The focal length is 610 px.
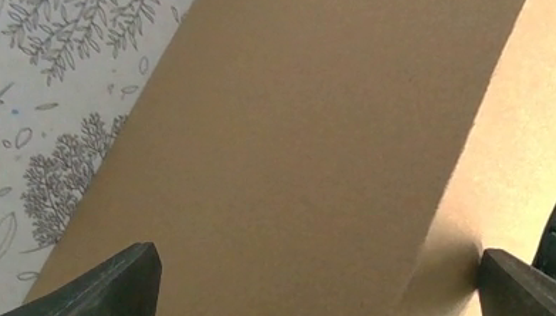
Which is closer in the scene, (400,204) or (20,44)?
(400,204)

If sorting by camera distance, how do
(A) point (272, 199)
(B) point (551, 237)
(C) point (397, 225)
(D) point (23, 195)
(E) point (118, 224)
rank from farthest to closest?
(B) point (551, 237)
(D) point (23, 195)
(E) point (118, 224)
(A) point (272, 199)
(C) point (397, 225)

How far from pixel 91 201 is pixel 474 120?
0.573 ft

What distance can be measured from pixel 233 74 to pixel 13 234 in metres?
0.11

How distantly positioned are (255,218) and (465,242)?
59 mm

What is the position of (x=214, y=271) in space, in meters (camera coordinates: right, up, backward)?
(-0.017, -0.031, -0.169)

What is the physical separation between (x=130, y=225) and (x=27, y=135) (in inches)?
2.41

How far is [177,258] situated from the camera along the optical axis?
185mm

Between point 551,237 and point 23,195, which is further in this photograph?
point 551,237

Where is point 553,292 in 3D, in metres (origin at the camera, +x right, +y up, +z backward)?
(0.049, -0.024, -0.104)

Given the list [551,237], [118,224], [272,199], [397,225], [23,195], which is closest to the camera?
[397,225]

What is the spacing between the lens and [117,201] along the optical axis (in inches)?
9.36

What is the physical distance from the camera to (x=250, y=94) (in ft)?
0.67

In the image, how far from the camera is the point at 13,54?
0.778 ft

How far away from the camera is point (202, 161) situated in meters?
0.20

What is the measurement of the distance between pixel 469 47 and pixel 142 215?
126 mm

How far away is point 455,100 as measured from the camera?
138 millimetres

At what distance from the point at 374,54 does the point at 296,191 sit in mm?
44

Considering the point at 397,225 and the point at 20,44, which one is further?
the point at 20,44

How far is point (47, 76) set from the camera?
0.811 feet

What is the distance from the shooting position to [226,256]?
16.8 centimetres

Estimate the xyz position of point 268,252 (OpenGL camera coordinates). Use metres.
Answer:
(-0.002, -0.024, -0.157)

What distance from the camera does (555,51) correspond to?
0.487 feet
